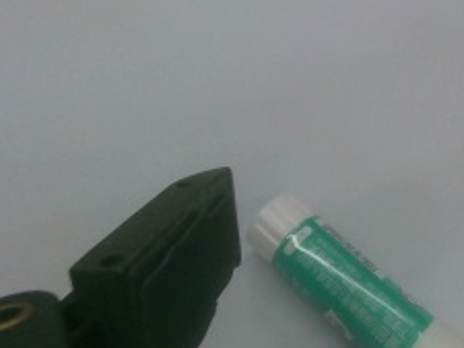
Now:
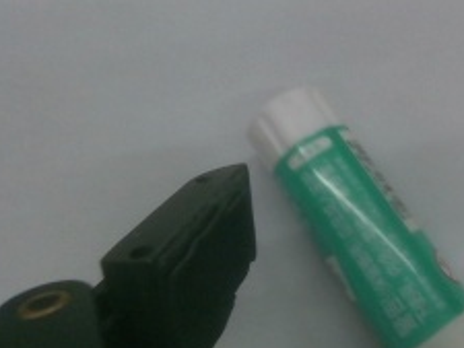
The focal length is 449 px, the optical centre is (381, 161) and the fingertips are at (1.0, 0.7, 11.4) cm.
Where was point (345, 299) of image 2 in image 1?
[343, 339]
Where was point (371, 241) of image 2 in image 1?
[355, 292]
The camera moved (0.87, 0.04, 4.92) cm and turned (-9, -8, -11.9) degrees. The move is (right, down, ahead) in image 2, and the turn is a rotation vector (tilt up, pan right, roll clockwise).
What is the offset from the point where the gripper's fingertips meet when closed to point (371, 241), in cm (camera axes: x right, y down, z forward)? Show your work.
In image 1: (355, 292)
Lens distortion: small
With the camera's turn undone = (355, 292) rotated by (9, 8, 11.9) degrees = (399, 217)
Shift in x = 399 - 371 = 28 px
Pixels from centre = 399 - 381 = 18 px
Depth = (focal length · move right - pixels from centre · move ahead) / shift = (449 · 0.87 - 18 · 4.92) / 28 = (390.63 - 88.56) / 28 = 302.07 / 28 = 10.8 cm
Right of the camera = (x - centre x) · depth / focal length = (371 - 381) · 10.8 / 449 = -0.2 cm
Down from the camera = (y - centre y) · depth / focal length = (241 - 161) · 10.8 / 449 = 1.9 cm
From the fingertips = (right, down, depth) - fingertips = (-0.2, 1.9, 10.8) - (1.0, 0.7, 11.4) = (-1.2, 1.2, -0.6) cm
If I closed now, would that point be between the fingertips? yes
